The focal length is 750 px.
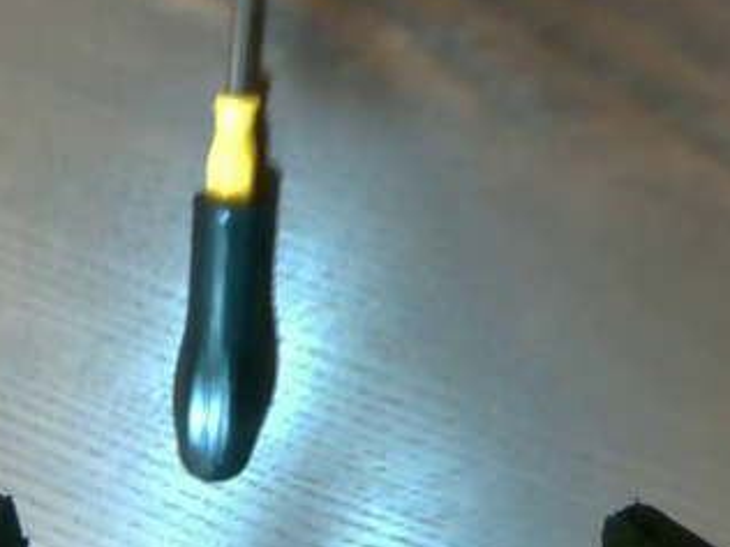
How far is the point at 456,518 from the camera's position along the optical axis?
218 mm

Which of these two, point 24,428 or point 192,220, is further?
point 24,428

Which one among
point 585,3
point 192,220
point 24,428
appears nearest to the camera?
point 585,3

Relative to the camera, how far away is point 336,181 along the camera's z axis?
0.621 ft

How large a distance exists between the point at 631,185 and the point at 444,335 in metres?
0.059

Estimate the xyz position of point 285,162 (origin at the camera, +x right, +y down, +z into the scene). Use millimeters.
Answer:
(-20, -28, 189)

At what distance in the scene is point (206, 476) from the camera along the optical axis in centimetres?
19.6

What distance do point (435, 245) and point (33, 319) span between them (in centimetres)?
11.4

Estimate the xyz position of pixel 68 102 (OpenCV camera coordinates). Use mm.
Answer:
(-76, -44, 186)

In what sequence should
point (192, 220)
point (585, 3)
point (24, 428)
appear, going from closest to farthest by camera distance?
point (585, 3)
point (192, 220)
point (24, 428)

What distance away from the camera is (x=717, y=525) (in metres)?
0.213

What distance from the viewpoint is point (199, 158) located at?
18.9cm

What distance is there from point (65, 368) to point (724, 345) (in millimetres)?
178

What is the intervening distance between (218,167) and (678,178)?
0.362ft

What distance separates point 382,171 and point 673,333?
0.280 ft

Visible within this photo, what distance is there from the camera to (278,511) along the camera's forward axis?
0.723 ft

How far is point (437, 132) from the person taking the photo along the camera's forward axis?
0.184 meters

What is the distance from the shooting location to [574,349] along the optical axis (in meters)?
0.200

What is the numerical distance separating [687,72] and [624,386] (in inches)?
3.16

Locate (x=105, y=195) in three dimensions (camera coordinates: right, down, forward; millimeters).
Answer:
(-69, -21, 193)

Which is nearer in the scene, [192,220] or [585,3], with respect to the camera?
[585,3]

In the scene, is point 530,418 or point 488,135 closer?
point 488,135

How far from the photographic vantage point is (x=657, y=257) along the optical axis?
19.1cm
